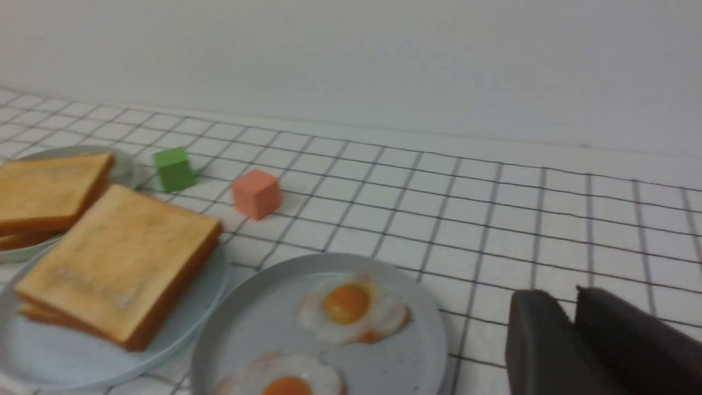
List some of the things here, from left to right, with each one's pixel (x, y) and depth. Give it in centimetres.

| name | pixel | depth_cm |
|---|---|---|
| gray plate | [34, 356] | 38.7 |
| toast sandwich | [45, 195] | 48.8 |
| toast sandwich | [117, 275] | 39.6 |
| gray plate | [125, 171] | 58.2 |
| green cube | [175, 172] | 55.1 |
| red cube | [257, 193] | 49.9 |
| gray plate | [258, 317] | 40.9 |
| fried egg | [343, 309] | 40.0 |

